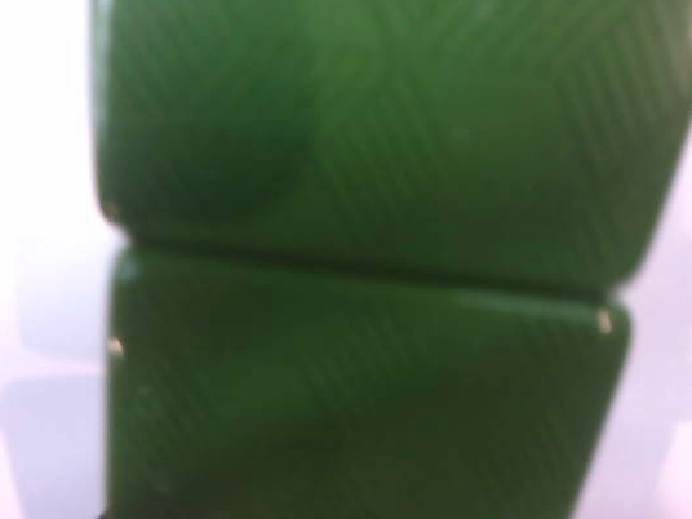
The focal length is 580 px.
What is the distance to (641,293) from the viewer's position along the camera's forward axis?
9.5cm

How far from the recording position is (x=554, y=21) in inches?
1.51

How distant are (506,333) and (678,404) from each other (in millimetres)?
73

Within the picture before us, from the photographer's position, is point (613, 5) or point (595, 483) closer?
point (613, 5)

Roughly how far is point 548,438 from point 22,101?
82mm

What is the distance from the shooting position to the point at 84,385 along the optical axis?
4.06 inches

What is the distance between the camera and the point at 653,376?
0.10 metres

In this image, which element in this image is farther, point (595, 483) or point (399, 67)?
point (595, 483)

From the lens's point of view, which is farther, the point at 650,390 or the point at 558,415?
the point at 650,390

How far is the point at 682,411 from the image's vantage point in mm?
103

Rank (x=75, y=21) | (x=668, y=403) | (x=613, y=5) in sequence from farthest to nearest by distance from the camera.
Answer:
(x=668, y=403) → (x=75, y=21) → (x=613, y=5)

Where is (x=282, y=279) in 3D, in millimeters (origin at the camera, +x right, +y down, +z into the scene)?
(-5, 2, 47)

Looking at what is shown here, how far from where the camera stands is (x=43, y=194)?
91 mm

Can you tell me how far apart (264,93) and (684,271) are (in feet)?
0.27

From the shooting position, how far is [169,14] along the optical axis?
0.04 meters

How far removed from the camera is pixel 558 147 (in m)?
0.04

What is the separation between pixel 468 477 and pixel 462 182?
28 mm

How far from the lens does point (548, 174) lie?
0.04 m

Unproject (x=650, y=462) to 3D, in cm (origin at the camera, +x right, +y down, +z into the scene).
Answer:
(5.6, 3.7, 10.7)

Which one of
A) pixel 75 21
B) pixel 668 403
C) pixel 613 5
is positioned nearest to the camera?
pixel 613 5

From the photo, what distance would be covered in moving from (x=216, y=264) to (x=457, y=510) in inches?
1.27

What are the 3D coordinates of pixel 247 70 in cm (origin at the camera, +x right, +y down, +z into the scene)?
(-0.7, -1.3, 4.1)

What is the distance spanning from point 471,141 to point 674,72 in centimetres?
1.4
